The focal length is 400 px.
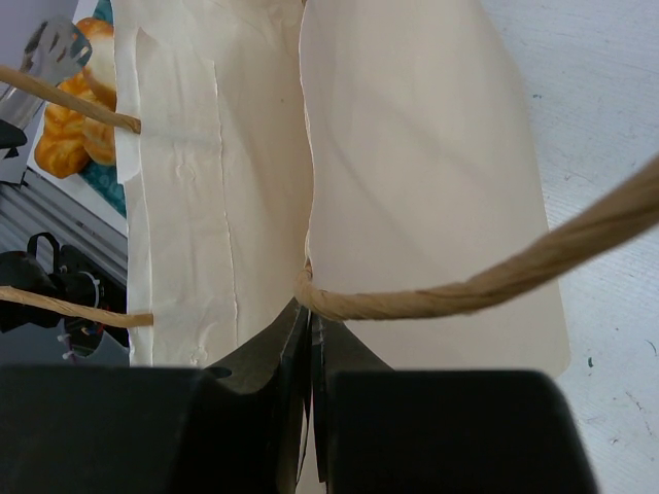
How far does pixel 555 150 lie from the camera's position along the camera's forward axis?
1.148 feet

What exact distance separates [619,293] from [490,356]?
11.7cm

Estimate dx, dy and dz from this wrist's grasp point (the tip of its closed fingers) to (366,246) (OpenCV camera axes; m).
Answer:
(0.033, -0.022, 0.148)

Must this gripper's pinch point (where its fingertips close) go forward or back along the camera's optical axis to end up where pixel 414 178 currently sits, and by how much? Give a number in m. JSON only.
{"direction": "forward", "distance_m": 0.182}

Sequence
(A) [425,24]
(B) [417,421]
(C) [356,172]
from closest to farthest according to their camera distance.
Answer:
(B) [417,421] < (C) [356,172] < (A) [425,24]

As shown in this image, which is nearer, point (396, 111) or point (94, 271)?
point (396, 111)

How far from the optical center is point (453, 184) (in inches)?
13.28

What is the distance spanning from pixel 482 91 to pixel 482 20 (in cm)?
7.6

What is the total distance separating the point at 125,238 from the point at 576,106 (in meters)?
0.577

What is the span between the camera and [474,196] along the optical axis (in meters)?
0.339

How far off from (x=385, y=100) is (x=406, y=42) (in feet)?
0.163

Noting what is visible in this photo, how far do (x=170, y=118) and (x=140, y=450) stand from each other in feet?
0.793

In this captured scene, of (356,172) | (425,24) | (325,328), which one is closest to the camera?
(325,328)

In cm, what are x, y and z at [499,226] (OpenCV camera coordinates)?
(14.3, -2.2, 33.8)

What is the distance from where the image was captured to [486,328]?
0.334m

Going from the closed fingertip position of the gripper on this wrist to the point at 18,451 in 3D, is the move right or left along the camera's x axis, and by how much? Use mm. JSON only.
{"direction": "left", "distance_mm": 17}

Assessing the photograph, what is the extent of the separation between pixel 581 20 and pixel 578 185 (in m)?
0.143

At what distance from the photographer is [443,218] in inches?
13.04

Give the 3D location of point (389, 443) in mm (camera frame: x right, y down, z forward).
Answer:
(4, 14, 30)

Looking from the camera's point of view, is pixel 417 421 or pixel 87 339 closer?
pixel 417 421

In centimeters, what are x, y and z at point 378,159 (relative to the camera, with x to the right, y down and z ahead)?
(3.9, -7.6, 32.5)

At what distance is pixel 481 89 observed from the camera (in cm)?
35.0

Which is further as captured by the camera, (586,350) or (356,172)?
(586,350)

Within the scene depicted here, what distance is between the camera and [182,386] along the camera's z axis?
33 millimetres

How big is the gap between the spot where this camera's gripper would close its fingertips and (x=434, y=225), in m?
0.205

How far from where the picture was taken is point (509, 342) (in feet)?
1.104

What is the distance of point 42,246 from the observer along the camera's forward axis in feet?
2.138
